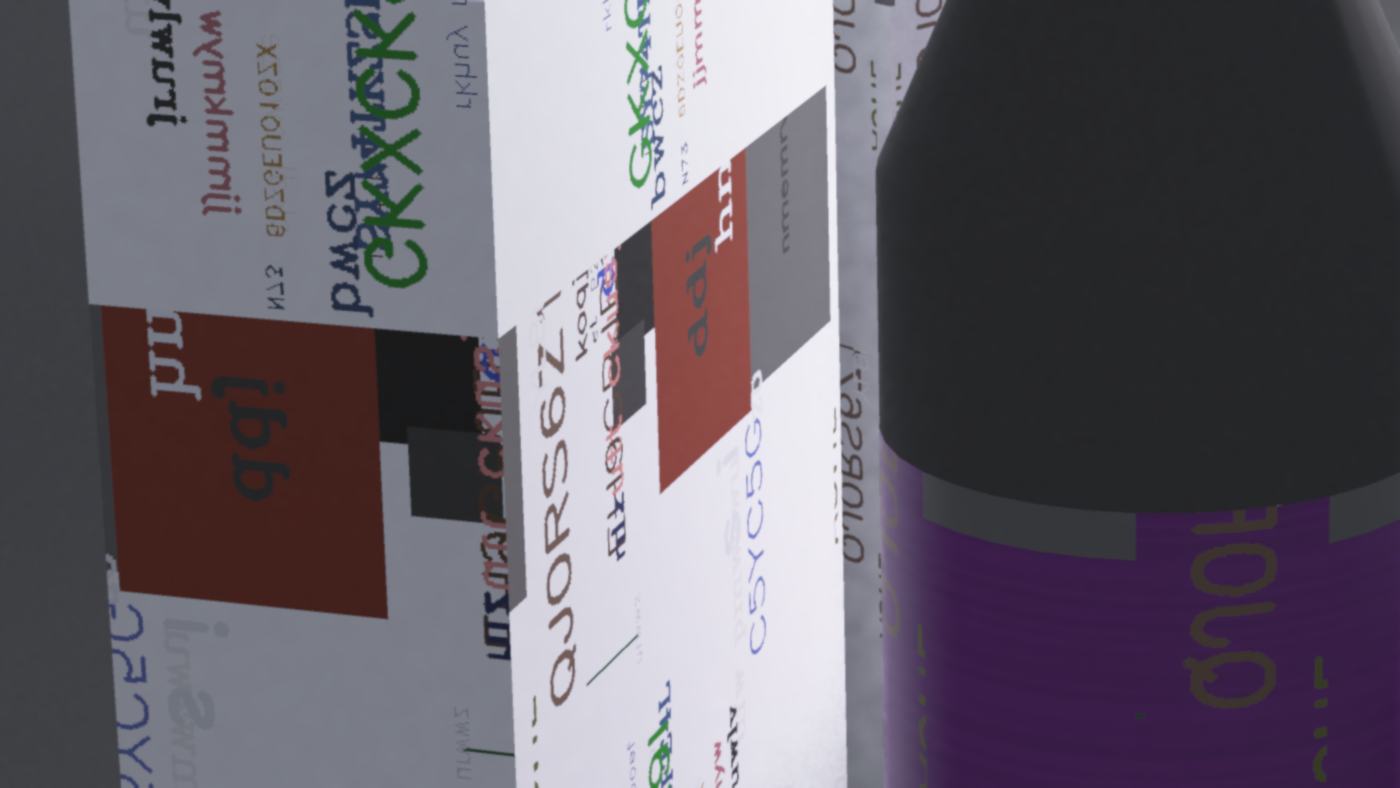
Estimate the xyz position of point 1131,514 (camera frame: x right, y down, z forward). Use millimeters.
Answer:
(55, 15, 647)

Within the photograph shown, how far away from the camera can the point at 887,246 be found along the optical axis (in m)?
0.666

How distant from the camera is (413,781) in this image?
0.721m

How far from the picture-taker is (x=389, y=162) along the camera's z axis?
27.26 inches

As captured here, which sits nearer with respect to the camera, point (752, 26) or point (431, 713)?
point (431, 713)

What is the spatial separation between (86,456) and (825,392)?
0.354 meters

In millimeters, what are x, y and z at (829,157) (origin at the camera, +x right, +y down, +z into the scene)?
(21, -39, 827)

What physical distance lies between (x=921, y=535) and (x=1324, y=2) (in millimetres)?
88

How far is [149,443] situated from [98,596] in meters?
0.348

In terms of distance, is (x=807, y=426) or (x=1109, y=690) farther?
(x=807, y=426)

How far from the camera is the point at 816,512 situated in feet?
2.742

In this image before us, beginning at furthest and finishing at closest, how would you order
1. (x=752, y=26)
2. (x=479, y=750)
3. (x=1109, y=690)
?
1. (x=752, y=26)
2. (x=479, y=750)
3. (x=1109, y=690)

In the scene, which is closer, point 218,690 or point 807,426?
point 218,690

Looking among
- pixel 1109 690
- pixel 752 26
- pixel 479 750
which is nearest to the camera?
pixel 1109 690

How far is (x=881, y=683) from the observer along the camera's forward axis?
87.7 centimetres

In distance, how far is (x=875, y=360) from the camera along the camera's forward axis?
85.9 centimetres

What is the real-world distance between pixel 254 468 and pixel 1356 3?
0.172m

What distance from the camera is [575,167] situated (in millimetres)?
717

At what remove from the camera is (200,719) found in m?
0.730

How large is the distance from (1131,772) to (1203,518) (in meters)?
0.036

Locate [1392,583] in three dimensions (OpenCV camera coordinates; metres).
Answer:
(0.091, 0.025, 0.663)

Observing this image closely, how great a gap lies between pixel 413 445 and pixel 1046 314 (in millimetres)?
106

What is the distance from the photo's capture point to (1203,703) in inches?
25.78
